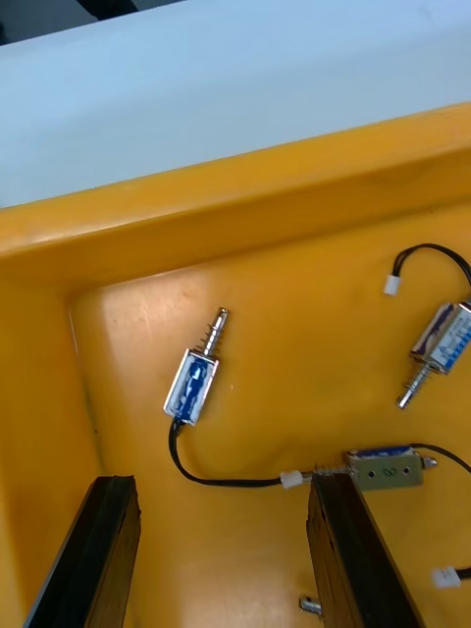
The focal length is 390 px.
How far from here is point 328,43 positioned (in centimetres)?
19.8

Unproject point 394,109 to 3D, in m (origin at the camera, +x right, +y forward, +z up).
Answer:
(0.085, 0.194, 0.099)

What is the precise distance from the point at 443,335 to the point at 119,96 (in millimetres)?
196

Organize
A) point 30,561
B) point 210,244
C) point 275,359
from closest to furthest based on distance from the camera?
point 30,561 < point 210,244 < point 275,359

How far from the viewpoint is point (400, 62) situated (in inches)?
7.71

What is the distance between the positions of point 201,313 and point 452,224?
0.129m

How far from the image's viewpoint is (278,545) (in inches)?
6.98

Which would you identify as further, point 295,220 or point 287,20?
point 287,20

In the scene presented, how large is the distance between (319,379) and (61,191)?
0.158m

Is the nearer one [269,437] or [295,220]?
[295,220]

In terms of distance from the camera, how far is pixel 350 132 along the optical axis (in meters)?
0.121

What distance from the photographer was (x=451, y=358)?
0.549 feet

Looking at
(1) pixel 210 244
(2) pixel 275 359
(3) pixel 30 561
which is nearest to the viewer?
(3) pixel 30 561

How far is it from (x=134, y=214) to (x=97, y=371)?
0.094m

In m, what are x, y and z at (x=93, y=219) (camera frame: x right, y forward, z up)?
(-0.041, 0.120, 0.027)

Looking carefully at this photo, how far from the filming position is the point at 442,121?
4.74 inches

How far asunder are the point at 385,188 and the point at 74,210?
0.359 feet

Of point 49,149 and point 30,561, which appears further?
point 49,149

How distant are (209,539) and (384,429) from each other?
0.096 meters

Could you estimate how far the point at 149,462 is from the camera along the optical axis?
181 millimetres

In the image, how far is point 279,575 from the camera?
0.176 meters

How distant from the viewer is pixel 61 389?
6.50 inches

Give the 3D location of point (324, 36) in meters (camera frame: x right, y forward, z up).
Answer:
(0.051, 0.198, 0.139)
